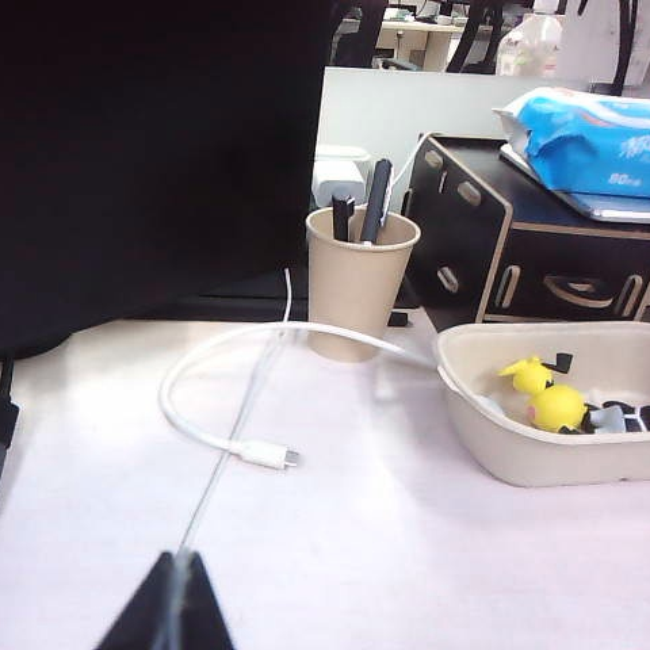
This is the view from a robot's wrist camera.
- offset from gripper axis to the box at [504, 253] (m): right 0.17 and down 0.07
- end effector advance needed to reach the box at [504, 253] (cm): 30
